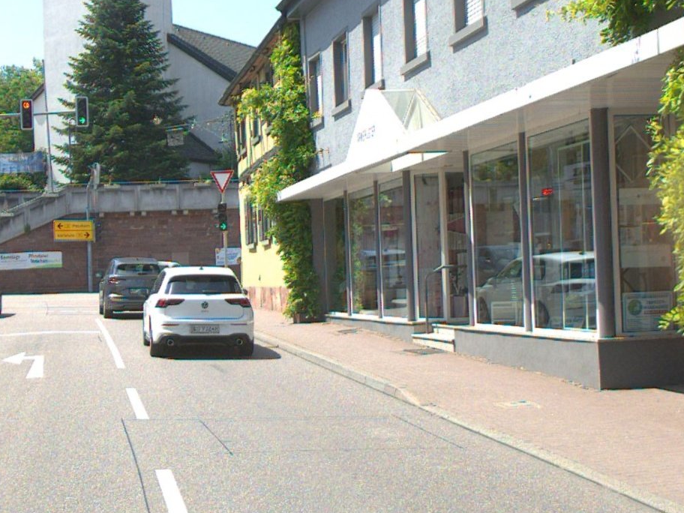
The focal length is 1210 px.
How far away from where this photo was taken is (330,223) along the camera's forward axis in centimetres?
2670

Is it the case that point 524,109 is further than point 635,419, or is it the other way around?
point 524,109

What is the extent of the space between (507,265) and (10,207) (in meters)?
50.9

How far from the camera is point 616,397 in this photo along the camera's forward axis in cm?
1270

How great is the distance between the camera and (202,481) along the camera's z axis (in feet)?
28.4

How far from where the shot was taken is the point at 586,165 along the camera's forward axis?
1409cm

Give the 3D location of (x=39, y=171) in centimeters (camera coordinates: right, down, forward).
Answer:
(-1739, -466, 6862)

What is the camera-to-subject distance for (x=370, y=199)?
86.7ft

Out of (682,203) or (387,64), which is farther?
(387,64)

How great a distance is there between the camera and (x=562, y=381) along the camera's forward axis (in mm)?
13974

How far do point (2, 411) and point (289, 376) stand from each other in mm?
4905

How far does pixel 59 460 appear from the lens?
31.2ft

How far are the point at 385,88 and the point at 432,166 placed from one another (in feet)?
5.56

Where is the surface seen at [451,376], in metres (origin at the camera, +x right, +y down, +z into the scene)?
(1.32, 1.41, 14.97)

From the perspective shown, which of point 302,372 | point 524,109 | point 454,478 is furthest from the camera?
point 302,372

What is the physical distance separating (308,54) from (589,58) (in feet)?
45.2

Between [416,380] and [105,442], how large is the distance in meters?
5.27

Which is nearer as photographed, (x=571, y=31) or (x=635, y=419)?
(x=635, y=419)

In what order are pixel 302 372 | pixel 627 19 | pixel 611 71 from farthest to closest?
1. pixel 302 372
2. pixel 627 19
3. pixel 611 71

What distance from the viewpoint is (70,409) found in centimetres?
1267

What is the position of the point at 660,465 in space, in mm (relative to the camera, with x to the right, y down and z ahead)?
(2350, 1473, 9175)

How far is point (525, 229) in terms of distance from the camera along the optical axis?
15.8 m

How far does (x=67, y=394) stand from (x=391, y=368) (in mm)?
4495
